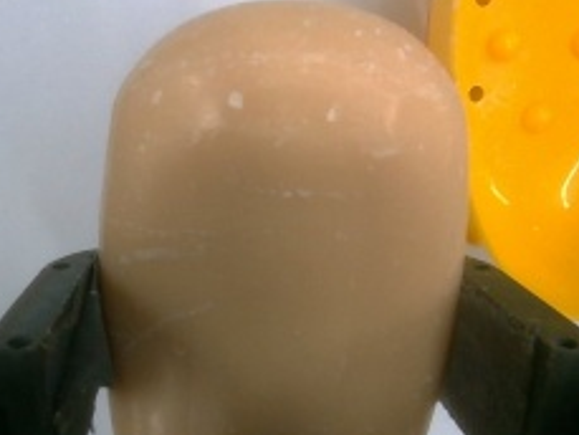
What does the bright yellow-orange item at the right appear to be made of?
It appears to be made of glossy plastic.
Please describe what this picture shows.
The picture shows a close view of a smooth, tan, rounded object with scuff marks between two dark gripper fingers, with part of a yellow-orange item at the right and a pale surface behind.
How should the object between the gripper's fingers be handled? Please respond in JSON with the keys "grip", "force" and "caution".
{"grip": "hold it by its two opposite sides", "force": "gentle but firm", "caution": "its surface looks smooth, so watch for slipping"}
If you measured from the camera, would point <506, 140> or point <198, 266> be closer?
point <198, 266>
Is the tan rounded block at <284, 261> in excess of 3.6 centimetres from the lens?
yes
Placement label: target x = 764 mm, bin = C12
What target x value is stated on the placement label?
764 mm
